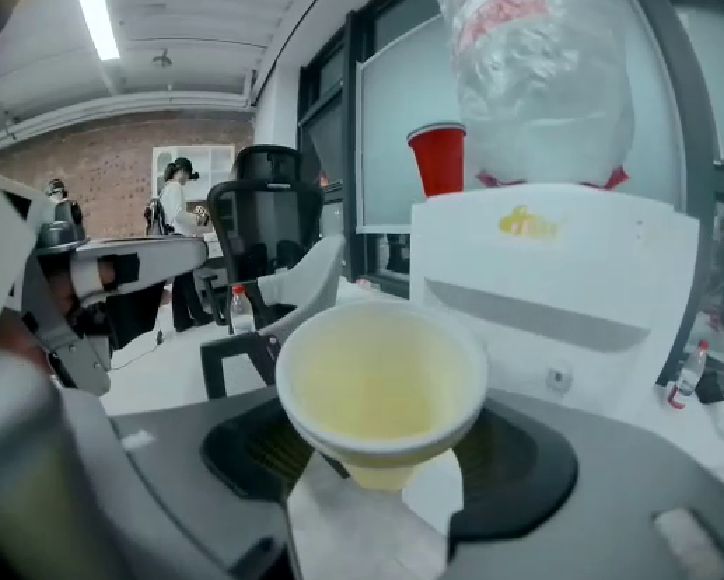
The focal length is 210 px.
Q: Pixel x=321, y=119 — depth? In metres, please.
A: 1.606 m
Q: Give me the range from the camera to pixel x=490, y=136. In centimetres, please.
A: 19.3 cm
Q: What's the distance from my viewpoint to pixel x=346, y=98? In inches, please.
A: 44.0 in
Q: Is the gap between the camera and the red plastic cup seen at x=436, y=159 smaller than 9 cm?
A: no
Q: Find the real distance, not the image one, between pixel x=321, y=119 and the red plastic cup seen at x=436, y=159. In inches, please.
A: 80.6 in
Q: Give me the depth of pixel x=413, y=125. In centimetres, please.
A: 90.0 cm
